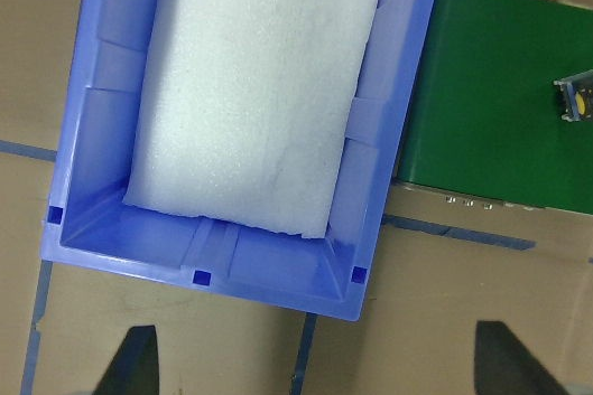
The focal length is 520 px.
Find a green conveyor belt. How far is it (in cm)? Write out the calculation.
Pixel: (487, 132)
Edge pixels: (511, 202), (550, 2)
Span in the image = √((550 − 511)² + (202 − 2)²) = 204 px
True span ≈ 14.8 cm
Depth = focal length × true span / span in the image = 520 × 14.8 / 204 = 37.7 cm
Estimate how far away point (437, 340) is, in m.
0.47
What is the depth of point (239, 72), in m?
0.41
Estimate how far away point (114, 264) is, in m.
0.32
